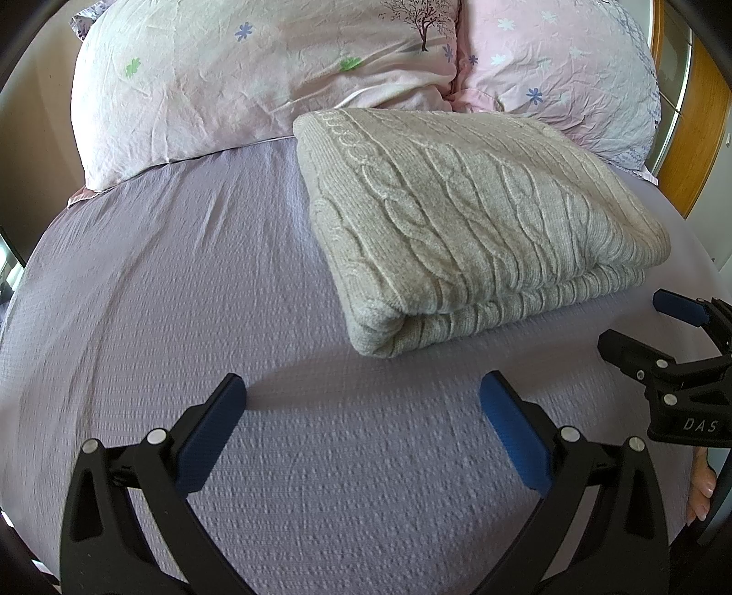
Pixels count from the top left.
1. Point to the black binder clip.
no black binder clip in this image
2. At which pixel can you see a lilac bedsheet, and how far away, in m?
(192, 293), 0.146 m
